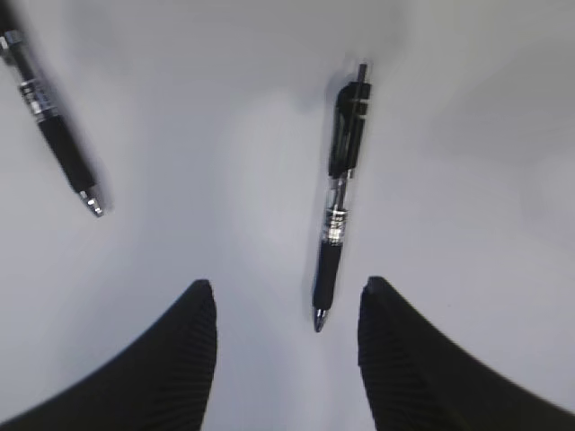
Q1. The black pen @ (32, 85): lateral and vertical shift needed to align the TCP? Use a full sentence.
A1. Centering the claw on the black pen @ (32, 85) means moving it 118mm to the left and 35mm up.

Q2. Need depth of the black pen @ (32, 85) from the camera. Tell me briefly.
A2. The scene depth at the black pen @ (32, 85) is 212mm.

